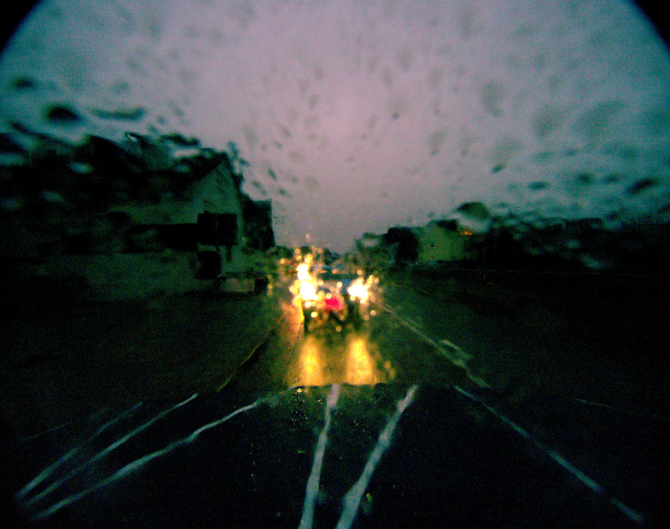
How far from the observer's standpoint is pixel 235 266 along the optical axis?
21010 millimetres

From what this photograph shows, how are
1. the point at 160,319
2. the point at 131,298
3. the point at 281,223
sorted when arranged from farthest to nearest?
the point at 281,223, the point at 131,298, the point at 160,319

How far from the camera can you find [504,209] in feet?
110

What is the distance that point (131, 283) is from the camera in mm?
10914

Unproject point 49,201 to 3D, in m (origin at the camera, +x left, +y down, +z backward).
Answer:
(16.45, -3.78, -13.49)

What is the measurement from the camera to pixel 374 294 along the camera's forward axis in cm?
1256

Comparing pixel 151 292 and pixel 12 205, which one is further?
pixel 12 205

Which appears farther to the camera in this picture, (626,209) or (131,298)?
(626,209)

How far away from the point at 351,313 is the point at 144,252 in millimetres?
10506

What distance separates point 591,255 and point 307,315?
30.6 metres

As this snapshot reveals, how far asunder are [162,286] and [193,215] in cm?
517

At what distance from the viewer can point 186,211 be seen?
1418 centimetres

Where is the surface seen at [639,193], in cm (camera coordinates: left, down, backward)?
(-1556, -379, -1209)

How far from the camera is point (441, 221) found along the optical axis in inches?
1703

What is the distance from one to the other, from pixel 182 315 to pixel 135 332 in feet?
6.03

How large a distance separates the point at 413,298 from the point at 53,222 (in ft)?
67.2

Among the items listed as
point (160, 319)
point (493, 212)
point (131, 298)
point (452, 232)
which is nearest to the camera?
point (160, 319)

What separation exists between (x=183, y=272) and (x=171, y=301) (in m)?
1.56

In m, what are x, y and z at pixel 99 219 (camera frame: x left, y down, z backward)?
(13.78, -2.75, -13.72)

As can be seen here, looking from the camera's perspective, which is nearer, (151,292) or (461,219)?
(151,292)

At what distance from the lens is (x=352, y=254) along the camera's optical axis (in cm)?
6770

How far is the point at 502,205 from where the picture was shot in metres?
33.8

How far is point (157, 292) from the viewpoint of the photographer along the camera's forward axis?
11072 mm
